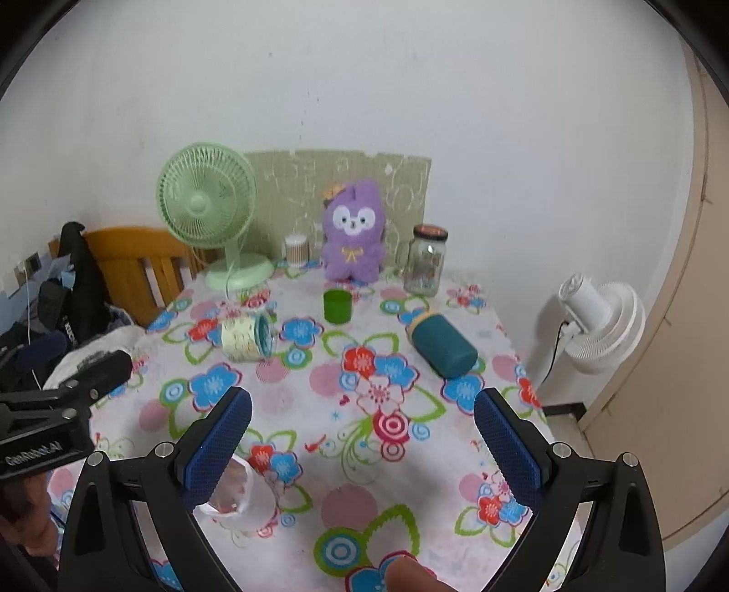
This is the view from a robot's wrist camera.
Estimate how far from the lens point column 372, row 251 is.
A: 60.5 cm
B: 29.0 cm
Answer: A
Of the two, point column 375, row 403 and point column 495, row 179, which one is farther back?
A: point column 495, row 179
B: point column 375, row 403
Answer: A
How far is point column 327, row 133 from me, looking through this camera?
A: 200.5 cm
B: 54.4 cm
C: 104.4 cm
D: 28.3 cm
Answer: B
